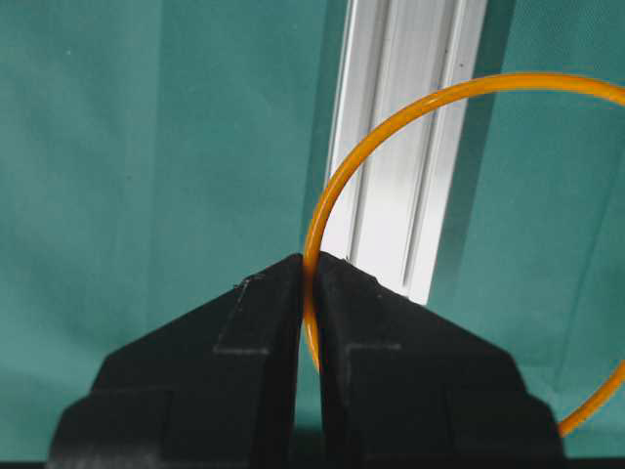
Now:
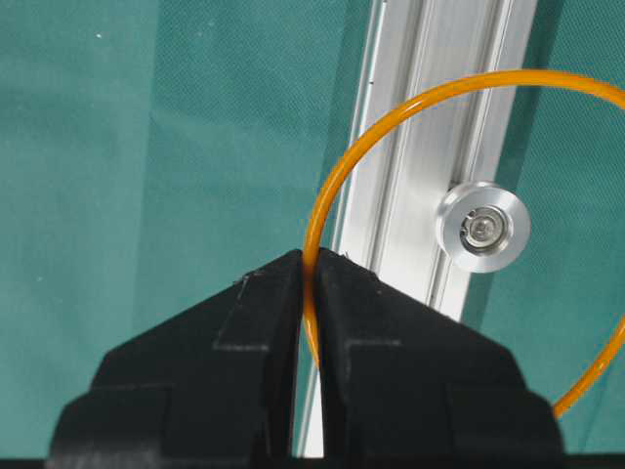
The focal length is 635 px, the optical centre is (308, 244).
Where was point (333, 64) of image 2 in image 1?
out of view
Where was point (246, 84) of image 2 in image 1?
out of view
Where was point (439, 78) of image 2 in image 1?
out of view
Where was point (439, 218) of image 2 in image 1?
out of view
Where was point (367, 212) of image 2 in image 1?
out of view
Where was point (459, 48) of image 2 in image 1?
out of view
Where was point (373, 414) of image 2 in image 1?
on the gripper
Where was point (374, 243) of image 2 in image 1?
out of view
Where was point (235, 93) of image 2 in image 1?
out of view
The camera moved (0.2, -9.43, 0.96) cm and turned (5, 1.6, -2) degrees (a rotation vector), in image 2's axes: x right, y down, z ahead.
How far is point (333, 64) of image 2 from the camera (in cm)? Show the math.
Match in image 1: out of view, so can't triangulate
Depth by eye ≈ 27.2 cm
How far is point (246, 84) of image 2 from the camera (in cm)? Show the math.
Match in image 1: out of view, so can't triangulate
Depth by eye ≈ 27.3 cm
